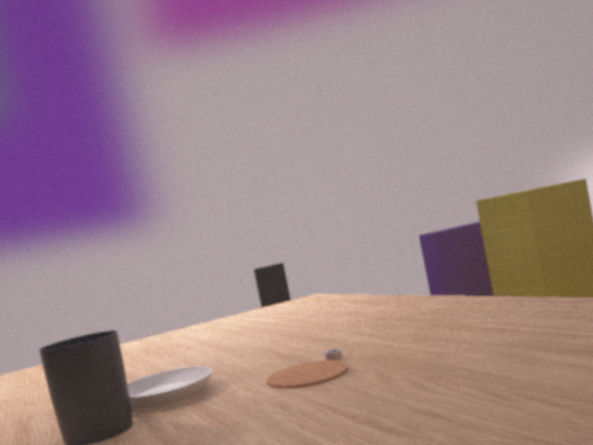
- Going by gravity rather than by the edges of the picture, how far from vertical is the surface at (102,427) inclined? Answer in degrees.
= 5
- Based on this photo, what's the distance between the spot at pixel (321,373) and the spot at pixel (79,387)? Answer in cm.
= 26
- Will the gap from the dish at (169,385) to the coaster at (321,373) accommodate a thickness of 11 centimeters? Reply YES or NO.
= NO
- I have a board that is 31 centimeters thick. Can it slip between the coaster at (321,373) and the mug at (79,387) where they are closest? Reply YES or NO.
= NO
